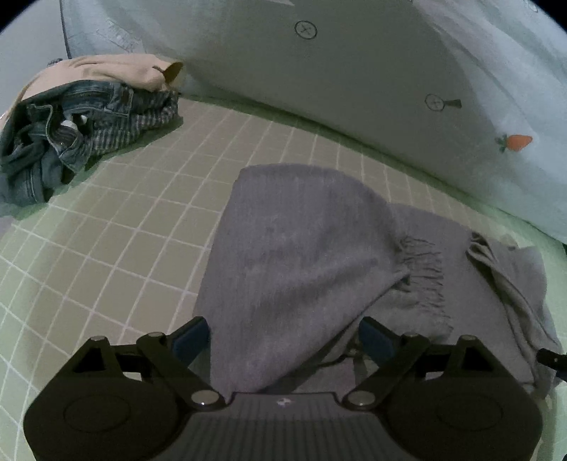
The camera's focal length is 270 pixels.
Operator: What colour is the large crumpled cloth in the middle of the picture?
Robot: grey
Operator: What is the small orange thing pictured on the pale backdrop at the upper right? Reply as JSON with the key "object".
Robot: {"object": "carrot"}
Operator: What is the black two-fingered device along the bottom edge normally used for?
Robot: gripping and picking things up
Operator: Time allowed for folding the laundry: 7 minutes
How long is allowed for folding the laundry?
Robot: The time allowed for folding the laundry is 7 minutes.
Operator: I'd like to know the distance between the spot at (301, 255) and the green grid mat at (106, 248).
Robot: About 19.1 centimetres.
